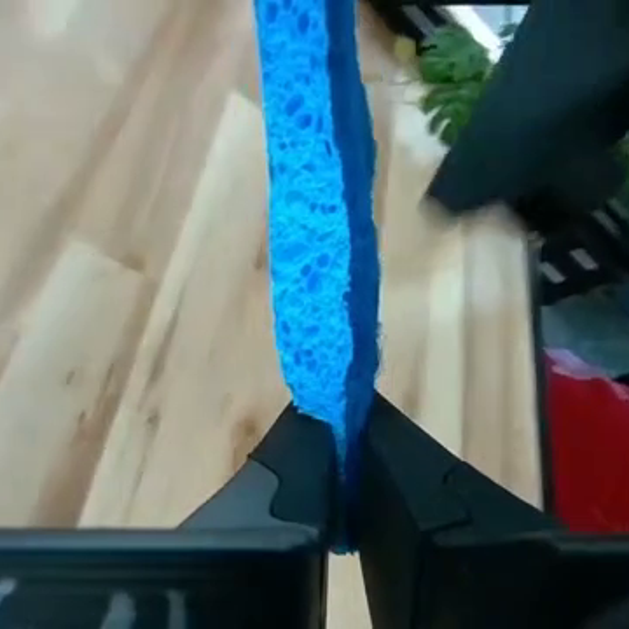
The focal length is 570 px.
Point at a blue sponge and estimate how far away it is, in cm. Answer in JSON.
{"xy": [315, 96], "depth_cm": 8.5}
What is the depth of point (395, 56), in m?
0.486
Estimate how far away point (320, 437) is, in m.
0.082
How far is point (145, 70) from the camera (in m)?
0.293
